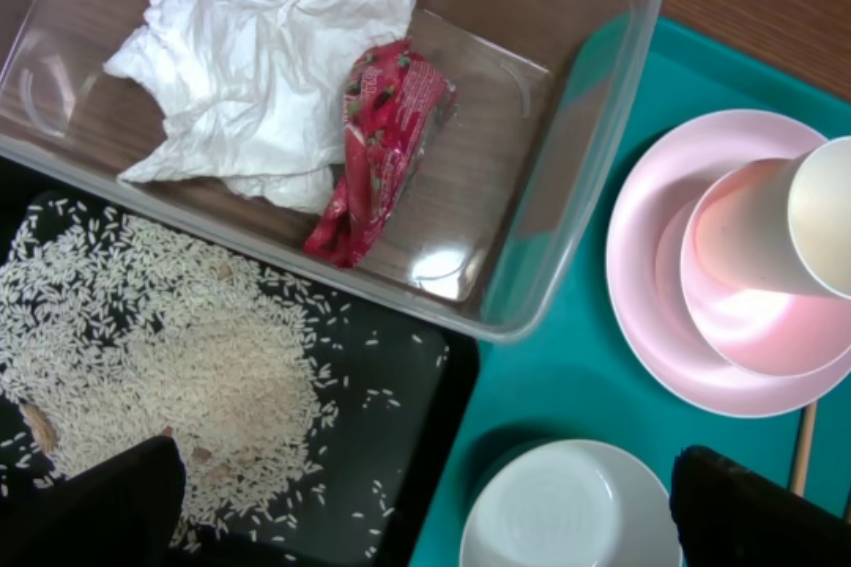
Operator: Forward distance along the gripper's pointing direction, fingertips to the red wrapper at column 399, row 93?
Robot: It's 207mm.
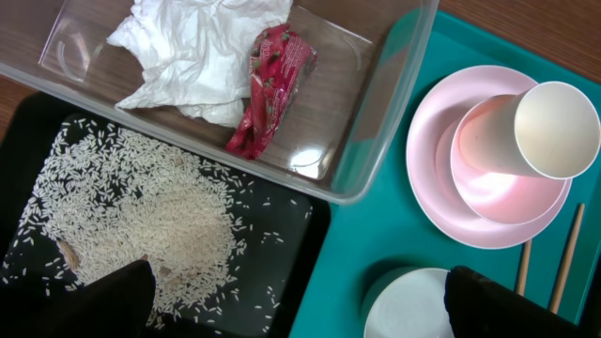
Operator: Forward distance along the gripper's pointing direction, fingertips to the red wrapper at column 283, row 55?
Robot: It's 207mm.
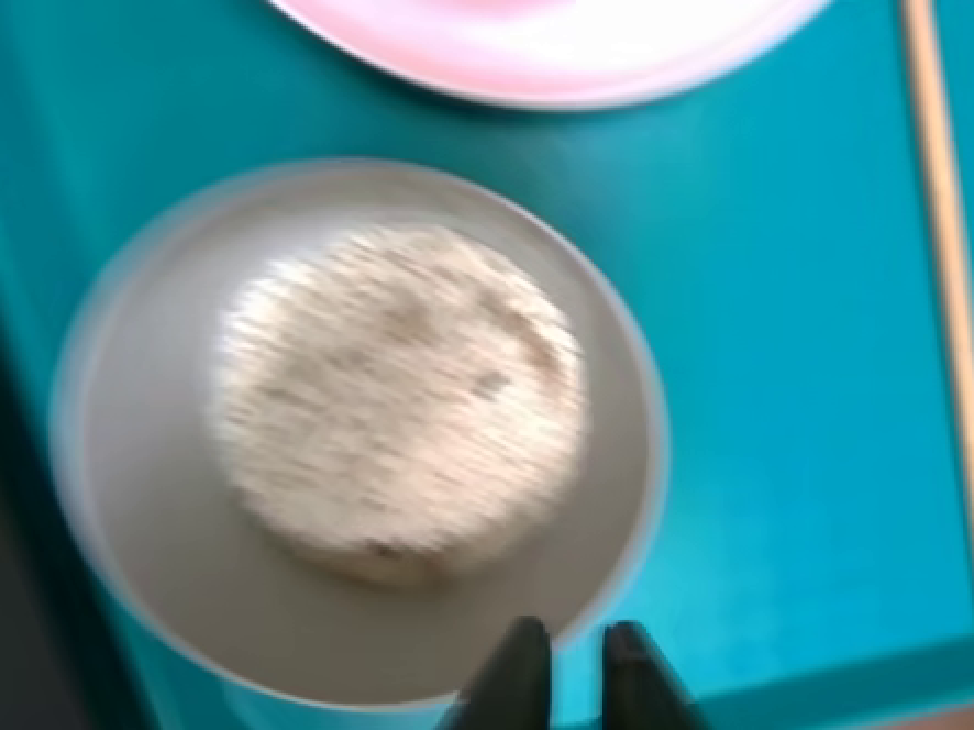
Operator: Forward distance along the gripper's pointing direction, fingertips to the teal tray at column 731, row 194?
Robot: It's 125mm.
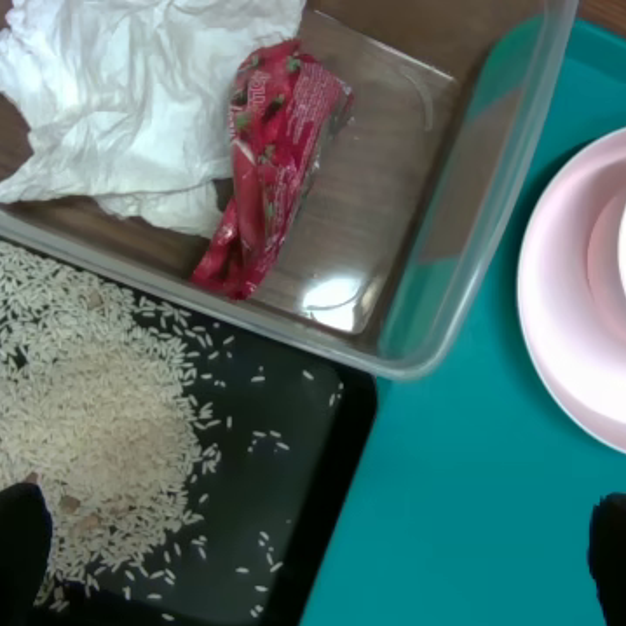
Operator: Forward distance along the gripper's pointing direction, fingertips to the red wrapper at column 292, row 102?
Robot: It's 208mm.
